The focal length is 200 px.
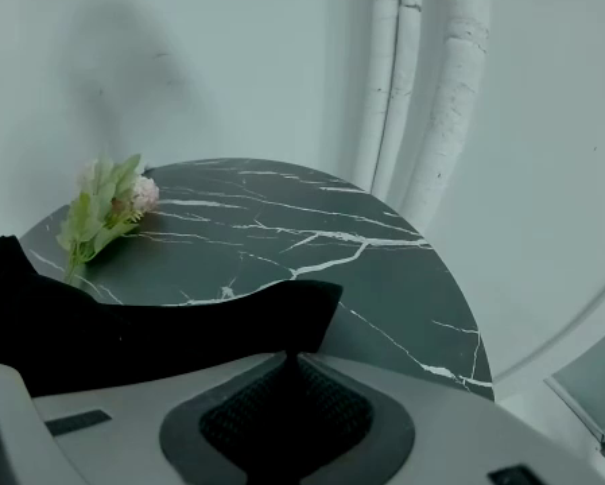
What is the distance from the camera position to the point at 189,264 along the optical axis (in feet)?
0.601

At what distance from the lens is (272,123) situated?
1.971 ft

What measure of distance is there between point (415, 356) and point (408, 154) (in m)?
0.462

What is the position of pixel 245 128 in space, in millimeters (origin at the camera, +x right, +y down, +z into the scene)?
(-167, -345, 562)

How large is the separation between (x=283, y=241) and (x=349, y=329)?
11.4cm

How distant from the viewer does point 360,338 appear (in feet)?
0.431

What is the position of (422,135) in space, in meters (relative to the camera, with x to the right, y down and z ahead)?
(0.262, -0.236, 0.388)

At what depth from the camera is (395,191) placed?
1.637ft

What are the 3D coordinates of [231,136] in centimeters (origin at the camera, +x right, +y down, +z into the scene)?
(-20.7, -31.5, 54.9)

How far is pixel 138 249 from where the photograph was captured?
19.9 centimetres

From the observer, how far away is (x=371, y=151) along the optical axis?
0.491m

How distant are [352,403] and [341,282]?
0.376ft

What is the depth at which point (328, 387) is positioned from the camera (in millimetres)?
75

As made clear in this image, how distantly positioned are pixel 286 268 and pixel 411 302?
11.4 centimetres

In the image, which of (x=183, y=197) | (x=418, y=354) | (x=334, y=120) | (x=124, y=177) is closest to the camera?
(x=418, y=354)

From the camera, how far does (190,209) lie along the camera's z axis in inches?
10.72

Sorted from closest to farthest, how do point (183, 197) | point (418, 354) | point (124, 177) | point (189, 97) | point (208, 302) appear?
1. point (418, 354)
2. point (208, 302)
3. point (124, 177)
4. point (183, 197)
5. point (189, 97)

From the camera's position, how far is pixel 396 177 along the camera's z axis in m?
0.483

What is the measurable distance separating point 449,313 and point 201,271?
22.4 centimetres

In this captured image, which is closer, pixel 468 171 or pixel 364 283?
pixel 364 283

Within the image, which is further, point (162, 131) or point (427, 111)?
point (162, 131)

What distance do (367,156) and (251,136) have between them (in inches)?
13.77

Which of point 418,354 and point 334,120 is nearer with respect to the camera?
point 418,354
